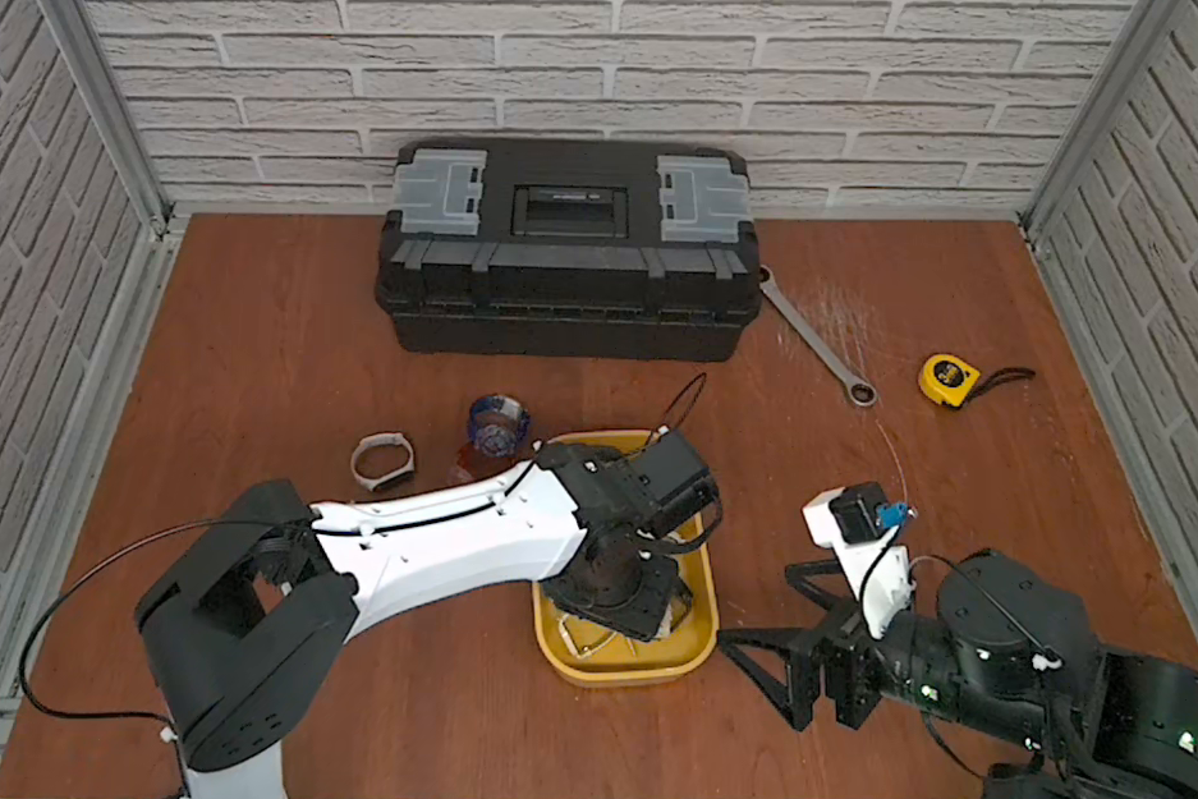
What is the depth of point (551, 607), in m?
0.769
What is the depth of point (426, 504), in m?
0.540
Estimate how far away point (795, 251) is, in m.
1.205
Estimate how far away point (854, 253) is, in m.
1.199
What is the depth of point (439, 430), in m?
1.021
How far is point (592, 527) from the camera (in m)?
0.592
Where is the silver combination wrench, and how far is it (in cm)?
(861, 393), 105.4 cm
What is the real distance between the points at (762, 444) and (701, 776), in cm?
34.9
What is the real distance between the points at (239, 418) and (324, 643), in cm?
63.0
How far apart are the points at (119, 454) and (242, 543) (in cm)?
61.5
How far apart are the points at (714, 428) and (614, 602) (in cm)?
33.8
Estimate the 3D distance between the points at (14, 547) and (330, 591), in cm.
69.3
